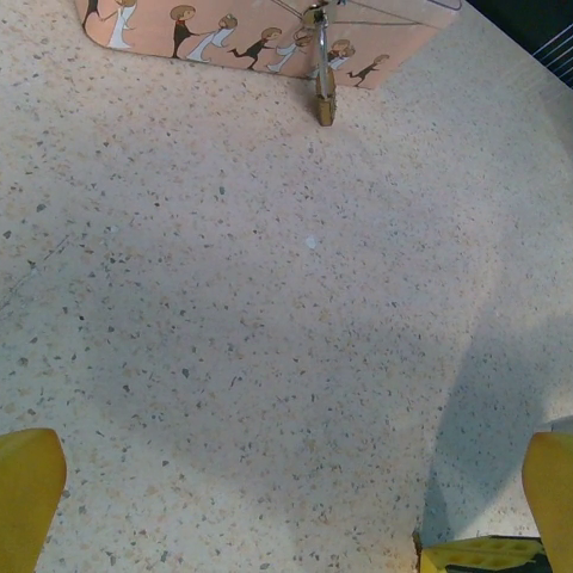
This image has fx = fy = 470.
To end up at the pink box @ <142, 24>, should the padlock @ <325, 110> be nudged left or right? Answer in JSON.
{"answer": "left"}

Assess: does a 12 centimetres forward motion of the gripper take the fingertips past the pink box @ <142, 24>? Answer in JSON.
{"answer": false}

Which vertical direction in the frame gets the pink box @ <142, 24> over to the padlock @ <325, 110>? Answer in JSON.
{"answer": "down"}

